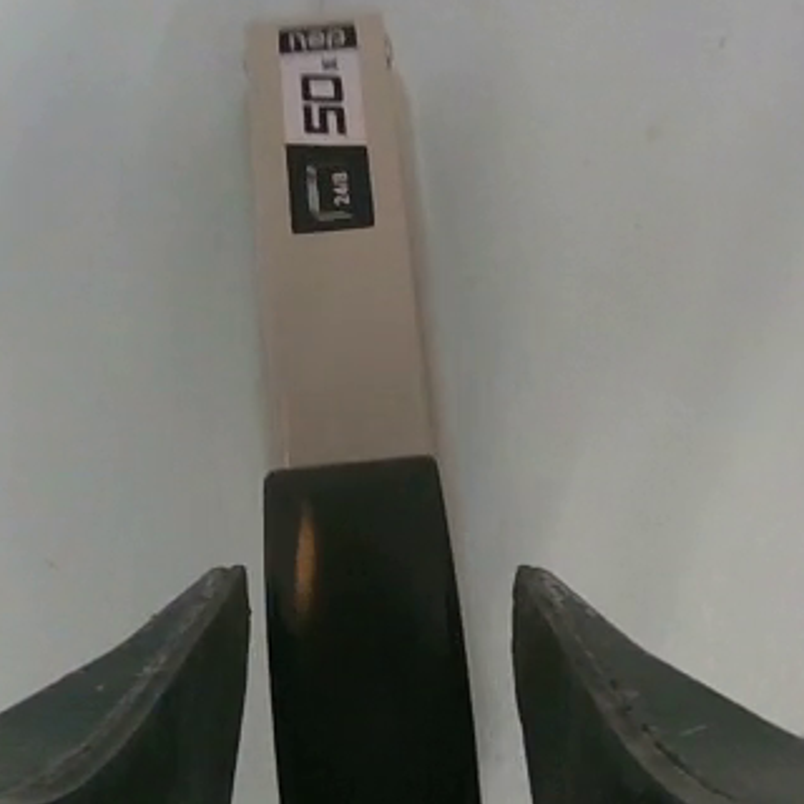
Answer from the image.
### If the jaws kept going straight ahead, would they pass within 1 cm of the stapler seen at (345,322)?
no

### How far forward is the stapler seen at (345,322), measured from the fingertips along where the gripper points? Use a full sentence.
The forward offset of the stapler seen at (345,322) from the gripper's fingertips along the gripper's axis is 3.3 cm.

